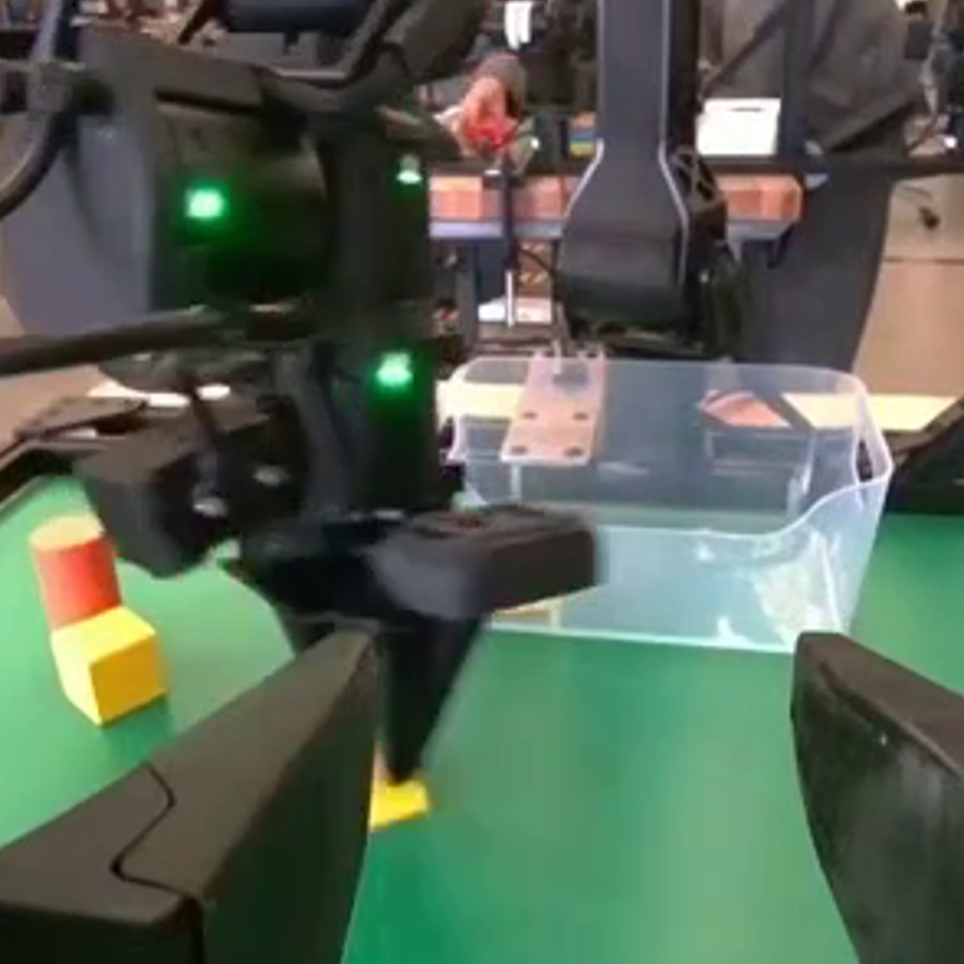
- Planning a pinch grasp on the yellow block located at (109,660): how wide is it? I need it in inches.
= 1.5
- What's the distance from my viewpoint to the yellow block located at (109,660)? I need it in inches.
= 15.8
